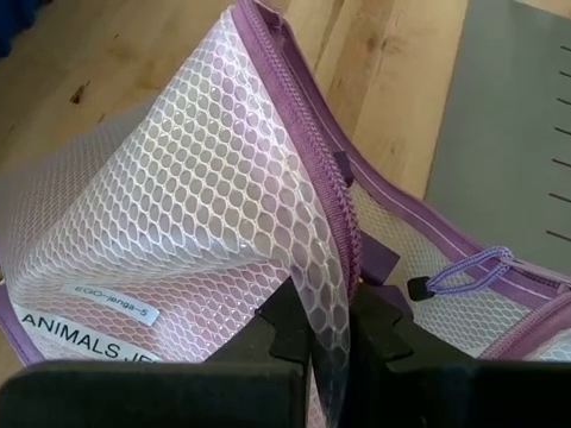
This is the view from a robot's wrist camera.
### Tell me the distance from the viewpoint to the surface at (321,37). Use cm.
33.4 centimeters.

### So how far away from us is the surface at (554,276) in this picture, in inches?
9.5 inches.

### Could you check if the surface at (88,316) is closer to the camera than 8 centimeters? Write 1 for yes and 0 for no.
0

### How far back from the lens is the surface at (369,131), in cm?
29.9 centimeters.

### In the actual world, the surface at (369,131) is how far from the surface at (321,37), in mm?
101 millimeters.

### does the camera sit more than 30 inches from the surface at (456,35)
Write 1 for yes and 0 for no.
0

